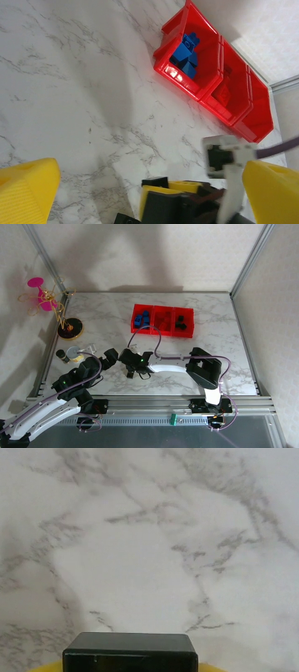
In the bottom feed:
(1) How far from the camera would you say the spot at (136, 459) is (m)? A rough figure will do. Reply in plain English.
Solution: That's 0.13 m.
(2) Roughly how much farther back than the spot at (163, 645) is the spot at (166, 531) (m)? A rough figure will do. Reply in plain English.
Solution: About 0.04 m further away.
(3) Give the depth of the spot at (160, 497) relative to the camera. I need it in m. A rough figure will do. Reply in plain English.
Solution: That's 0.13 m.
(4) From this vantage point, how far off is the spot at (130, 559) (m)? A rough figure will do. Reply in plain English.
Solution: 0.13 m from the camera.
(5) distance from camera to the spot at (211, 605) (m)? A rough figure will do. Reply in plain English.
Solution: Close to 0.13 m.
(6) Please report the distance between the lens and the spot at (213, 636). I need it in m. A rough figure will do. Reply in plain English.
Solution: Roughly 0.12 m from the viewpoint.
